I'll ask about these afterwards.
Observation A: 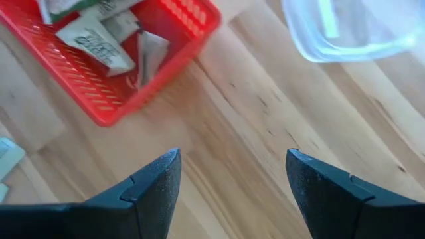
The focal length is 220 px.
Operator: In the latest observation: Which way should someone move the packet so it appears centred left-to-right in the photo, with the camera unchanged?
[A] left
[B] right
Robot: [B]
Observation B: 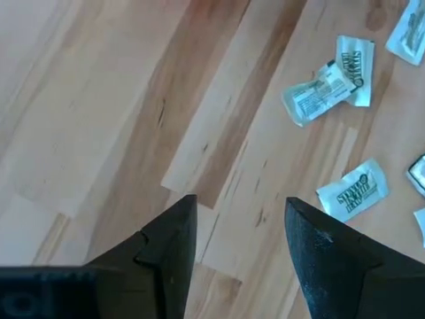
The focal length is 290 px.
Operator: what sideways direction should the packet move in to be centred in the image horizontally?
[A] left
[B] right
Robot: [A]
